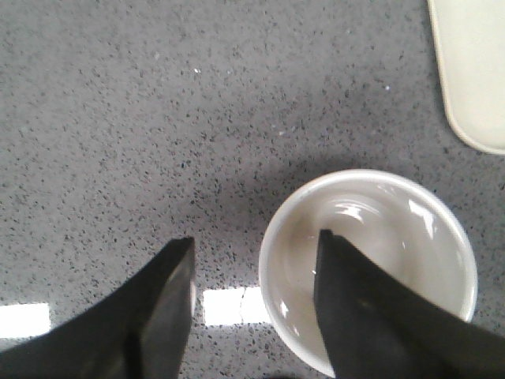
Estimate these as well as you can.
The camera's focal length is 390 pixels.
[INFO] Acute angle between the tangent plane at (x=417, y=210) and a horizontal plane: 75 deg
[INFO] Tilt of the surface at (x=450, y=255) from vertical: 24 deg
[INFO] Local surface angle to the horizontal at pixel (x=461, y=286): 61 deg
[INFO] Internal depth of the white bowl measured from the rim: 83 mm
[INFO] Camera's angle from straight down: 10 deg
